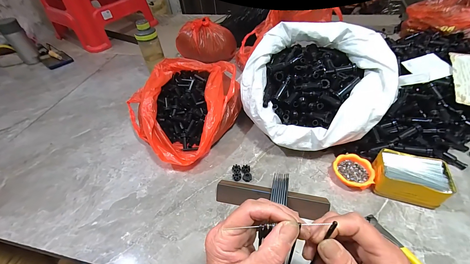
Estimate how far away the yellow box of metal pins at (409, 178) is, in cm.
41.2
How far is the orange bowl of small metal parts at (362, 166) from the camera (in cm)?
44.7
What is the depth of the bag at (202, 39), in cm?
80.0
